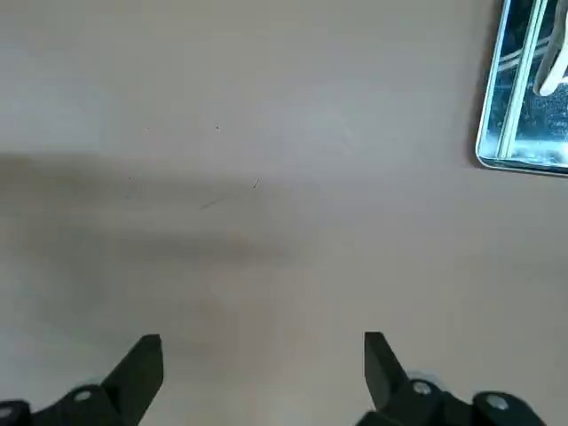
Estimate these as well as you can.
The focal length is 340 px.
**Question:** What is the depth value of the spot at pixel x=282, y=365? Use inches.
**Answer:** 22.4 in

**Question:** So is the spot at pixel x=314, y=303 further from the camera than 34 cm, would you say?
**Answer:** Yep

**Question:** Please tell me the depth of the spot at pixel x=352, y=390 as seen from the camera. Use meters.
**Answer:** 0.575 m

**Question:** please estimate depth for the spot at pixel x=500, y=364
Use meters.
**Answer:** 0.564 m

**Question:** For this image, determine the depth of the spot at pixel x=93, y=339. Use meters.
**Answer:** 0.565 m

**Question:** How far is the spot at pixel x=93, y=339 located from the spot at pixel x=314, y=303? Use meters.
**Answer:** 0.371 m

